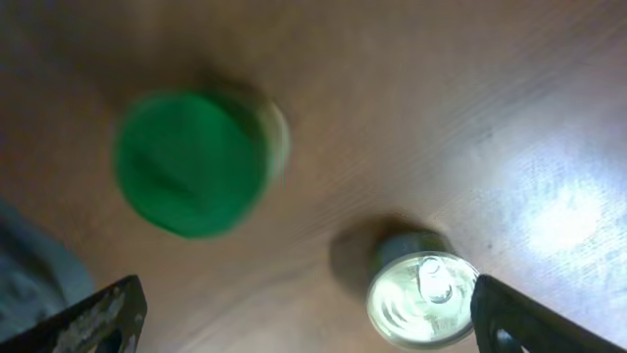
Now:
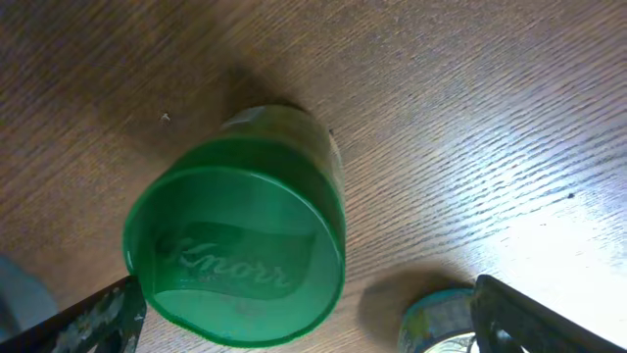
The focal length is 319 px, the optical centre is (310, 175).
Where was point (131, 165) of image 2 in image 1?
hidden
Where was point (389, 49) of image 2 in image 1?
[308, 36]
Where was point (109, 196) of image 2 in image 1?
hidden
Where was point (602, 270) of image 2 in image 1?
[537, 204]
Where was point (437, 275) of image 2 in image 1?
[389, 223]
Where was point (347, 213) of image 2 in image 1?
[302, 173]
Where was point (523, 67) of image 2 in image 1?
[415, 34]
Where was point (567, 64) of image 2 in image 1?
[450, 27]
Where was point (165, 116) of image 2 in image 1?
hidden
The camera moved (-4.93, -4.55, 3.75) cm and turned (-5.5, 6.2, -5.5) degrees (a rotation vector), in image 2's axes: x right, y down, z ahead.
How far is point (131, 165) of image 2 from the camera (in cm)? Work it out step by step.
Same point in image 1: hidden, so can't triangulate
Depth by eye ≈ 17.3 cm
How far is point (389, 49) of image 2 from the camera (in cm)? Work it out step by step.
Same point in image 1: (308, 36)
Lens distortion: small
Corrected for the turn = (308, 36) rotated by (5.5, -6.2, 5.5) degrees = (288, -4)
Parallax in x = 288 - 389 = -101 px
Pixels from centre = 288 - 310 = -22 px
Depth = (focal length × move right - pixels from centre × move ahead) / parallax = (319 × (-4.93) - (-22) × 3.75) / (-101) = (-1572.67 - (-82.5)) / (-101) = -1490.17 / (-101) = 14.8 cm
